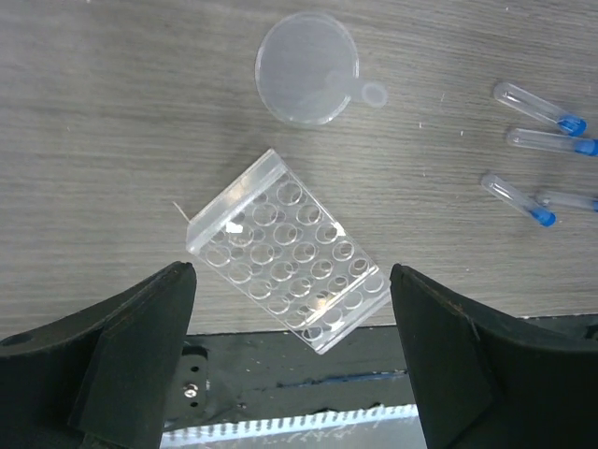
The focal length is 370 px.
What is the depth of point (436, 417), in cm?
10.3
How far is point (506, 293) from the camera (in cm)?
34.6
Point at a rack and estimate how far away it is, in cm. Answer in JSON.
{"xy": [288, 251], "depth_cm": 25.5}
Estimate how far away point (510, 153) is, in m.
0.277
